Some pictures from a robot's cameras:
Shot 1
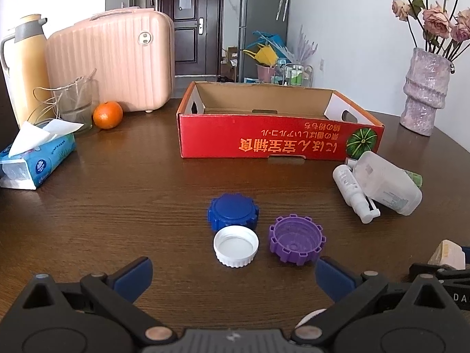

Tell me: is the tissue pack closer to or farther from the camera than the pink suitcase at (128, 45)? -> closer
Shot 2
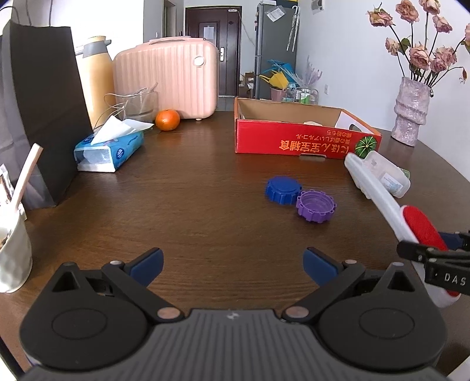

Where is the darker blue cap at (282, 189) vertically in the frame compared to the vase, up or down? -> down
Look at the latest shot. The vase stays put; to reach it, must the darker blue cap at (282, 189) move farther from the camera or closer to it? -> farther
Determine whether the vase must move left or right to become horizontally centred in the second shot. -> left
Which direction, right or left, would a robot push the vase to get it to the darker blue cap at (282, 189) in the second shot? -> left
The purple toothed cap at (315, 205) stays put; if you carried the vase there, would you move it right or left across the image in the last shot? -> left
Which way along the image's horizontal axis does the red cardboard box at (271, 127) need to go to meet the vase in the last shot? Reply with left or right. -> right
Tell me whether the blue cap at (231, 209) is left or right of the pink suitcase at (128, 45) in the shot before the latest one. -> right
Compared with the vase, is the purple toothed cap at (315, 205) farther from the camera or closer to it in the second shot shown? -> closer
